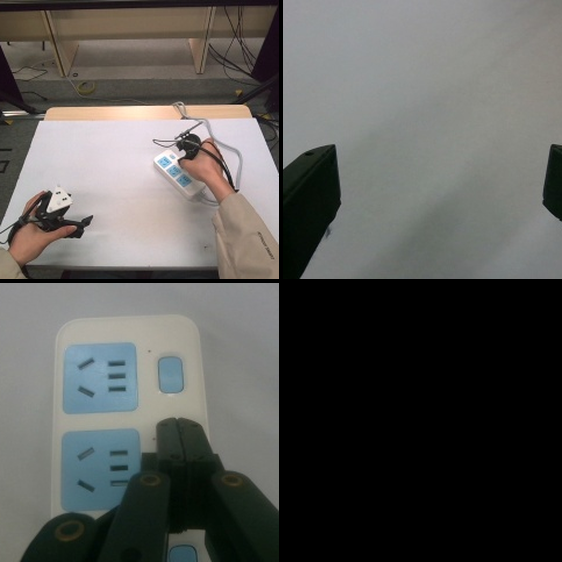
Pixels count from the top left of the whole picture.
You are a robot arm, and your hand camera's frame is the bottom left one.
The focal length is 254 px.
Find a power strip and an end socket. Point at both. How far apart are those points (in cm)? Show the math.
Power strip: at (100, 332), depth ≈ 12.4 cm
End socket: at (100, 376), depth ≈ 11.8 cm
Difference in the image plane ≈ 2.3 cm
Depth difference = 12.4 − 11.8 = 0.6 cm
Total distance = √(difference in the image plane² + depth difference²) = √(2.3² + 0.6²) = 2.4 cm
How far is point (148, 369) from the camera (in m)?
0.119
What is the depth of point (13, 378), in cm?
14.9
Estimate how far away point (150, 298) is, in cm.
16.1
